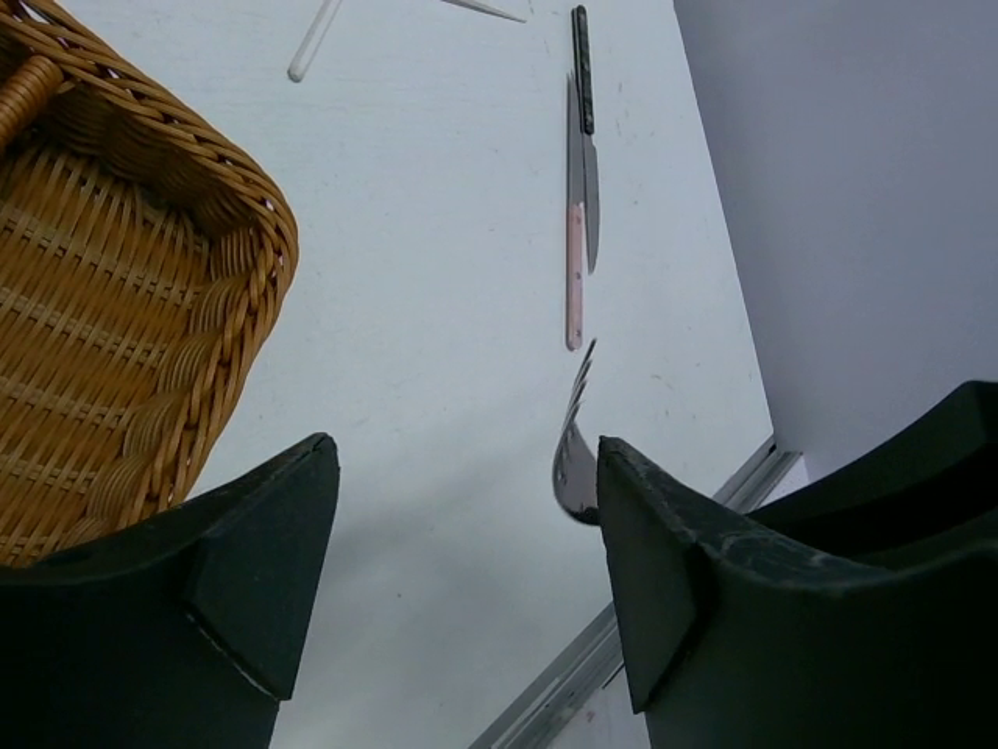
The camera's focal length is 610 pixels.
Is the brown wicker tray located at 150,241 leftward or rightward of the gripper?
left

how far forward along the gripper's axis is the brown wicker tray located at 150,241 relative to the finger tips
approx. 5.1 inches

